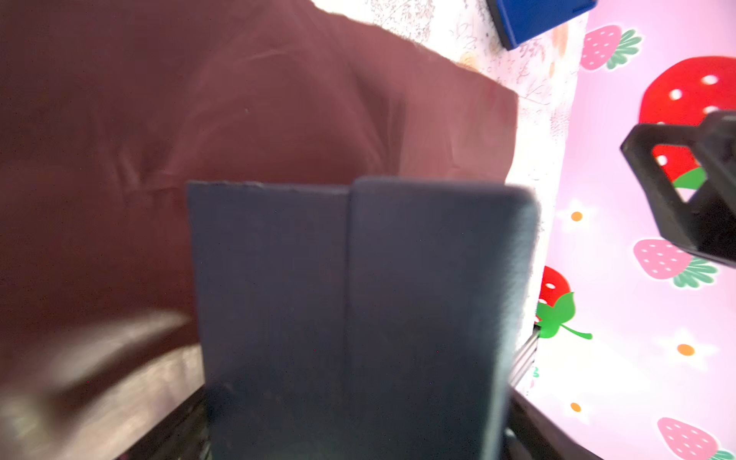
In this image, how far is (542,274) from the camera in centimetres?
51.8

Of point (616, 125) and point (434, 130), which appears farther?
point (616, 125)

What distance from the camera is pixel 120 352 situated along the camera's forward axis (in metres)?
0.096

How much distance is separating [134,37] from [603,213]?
0.673 metres

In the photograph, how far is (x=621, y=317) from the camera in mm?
485

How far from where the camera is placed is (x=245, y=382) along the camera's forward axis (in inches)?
2.91

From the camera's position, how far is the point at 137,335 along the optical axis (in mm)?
98

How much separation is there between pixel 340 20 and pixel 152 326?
0.158m

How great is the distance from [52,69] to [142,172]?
1.24 inches

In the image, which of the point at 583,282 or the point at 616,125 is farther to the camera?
the point at 583,282

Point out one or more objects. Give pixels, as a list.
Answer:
- gift box [358, 298]

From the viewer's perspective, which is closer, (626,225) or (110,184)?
(110,184)

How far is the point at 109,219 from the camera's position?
3.45 inches

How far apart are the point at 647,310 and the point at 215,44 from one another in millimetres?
702

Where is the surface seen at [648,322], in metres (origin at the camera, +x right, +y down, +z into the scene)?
(0.523, 0.134, 0.459)

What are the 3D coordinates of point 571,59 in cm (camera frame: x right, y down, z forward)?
(33.8, -26.7, 40.5)

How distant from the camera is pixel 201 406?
7.8 centimetres

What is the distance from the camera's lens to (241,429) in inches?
3.04
